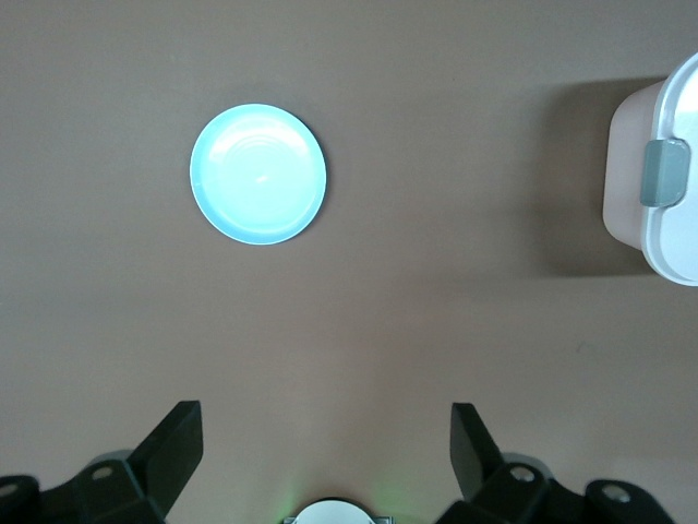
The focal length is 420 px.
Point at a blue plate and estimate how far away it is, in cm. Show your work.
Location: (257, 171)
Edges: (257, 104), (257, 243)
Size in the image = 243 - 104 = 139 px
Physical size ≈ 18.4 cm
Depth = focal length × physical size / size in the image = 420 × 18.4 / 139 = 55.6 cm
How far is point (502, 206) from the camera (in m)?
0.574
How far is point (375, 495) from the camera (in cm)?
69.7
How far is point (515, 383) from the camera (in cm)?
63.6
